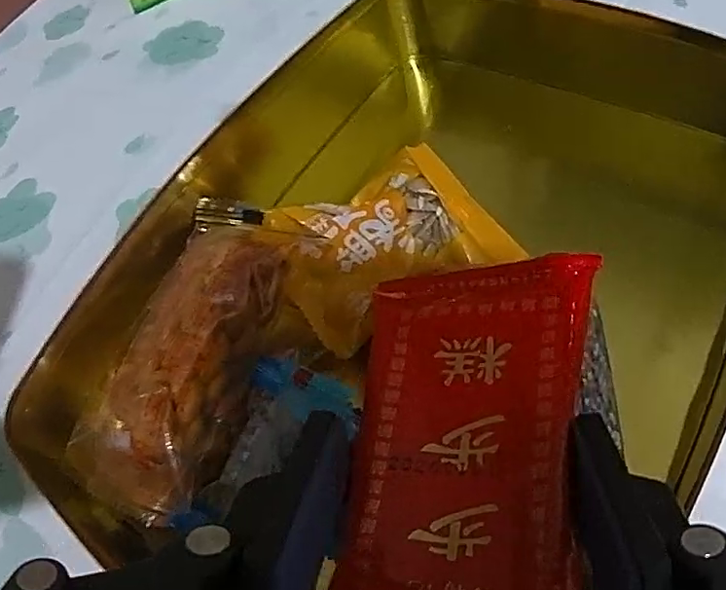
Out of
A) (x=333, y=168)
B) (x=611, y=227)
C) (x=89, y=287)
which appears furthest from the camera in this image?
(x=333, y=168)

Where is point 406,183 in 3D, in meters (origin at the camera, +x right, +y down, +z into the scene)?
(0.014, -0.037, 0.197)

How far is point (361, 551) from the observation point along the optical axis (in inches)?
4.57

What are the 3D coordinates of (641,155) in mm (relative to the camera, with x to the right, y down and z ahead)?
(106, -53, 207)

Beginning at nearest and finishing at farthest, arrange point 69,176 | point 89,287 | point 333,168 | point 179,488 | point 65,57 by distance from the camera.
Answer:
1. point 179,488
2. point 89,287
3. point 333,168
4. point 69,176
5. point 65,57

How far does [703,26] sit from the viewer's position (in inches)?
9.43

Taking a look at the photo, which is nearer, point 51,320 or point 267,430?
point 267,430

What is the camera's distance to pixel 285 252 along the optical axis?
178 mm

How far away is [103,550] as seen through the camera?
0.133 m

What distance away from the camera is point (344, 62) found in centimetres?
23.1

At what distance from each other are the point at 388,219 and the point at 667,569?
0.139 meters

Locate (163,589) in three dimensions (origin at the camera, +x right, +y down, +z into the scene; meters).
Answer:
(-0.028, 0.039, 0.070)

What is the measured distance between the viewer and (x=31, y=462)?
0.510 feet

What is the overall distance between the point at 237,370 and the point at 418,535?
0.245ft

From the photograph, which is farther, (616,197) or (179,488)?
(616,197)

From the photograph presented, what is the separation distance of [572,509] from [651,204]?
5.32 inches

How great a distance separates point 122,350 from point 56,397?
1.15 inches

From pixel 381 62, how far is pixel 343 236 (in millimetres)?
103

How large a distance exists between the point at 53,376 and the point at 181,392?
5.0cm

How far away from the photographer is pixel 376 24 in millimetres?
235

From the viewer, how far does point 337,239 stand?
18.9 centimetres

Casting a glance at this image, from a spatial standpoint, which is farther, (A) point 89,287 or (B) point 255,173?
(B) point 255,173

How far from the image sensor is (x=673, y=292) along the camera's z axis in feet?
0.582
